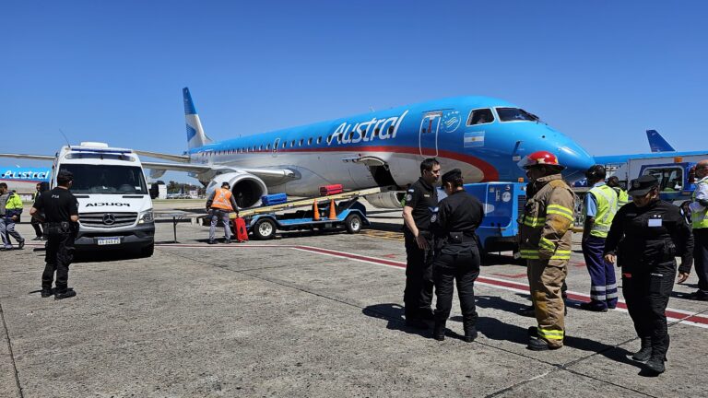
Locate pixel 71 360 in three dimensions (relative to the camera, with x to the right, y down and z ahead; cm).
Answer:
(-246, 141, 406)

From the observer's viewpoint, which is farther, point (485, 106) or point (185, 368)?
point (485, 106)

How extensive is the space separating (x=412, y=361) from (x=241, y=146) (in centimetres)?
2166

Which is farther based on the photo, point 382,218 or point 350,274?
point 382,218

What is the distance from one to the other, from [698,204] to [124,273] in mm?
9098

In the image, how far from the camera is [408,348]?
436cm

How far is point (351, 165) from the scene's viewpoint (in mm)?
15977

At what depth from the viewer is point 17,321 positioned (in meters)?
5.26

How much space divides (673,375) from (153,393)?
157 inches

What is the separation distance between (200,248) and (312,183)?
727 centimetres

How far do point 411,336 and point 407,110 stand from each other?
34.5ft

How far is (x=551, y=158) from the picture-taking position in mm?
4609

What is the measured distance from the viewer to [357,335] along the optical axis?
4.68m

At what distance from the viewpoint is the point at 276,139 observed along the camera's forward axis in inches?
819

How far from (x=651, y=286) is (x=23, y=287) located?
822cm

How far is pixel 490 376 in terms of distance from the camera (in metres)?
3.67

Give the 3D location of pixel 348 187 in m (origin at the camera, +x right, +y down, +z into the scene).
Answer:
(-0.22, -0.42, 16.94)

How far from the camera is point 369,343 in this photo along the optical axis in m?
4.48

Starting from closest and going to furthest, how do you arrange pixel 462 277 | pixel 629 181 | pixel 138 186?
pixel 462 277 < pixel 138 186 < pixel 629 181

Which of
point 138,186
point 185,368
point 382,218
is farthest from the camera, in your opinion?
point 382,218

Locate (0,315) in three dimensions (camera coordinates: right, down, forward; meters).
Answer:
(-4.20, 1.38, 5.53)

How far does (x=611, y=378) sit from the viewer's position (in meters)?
3.62
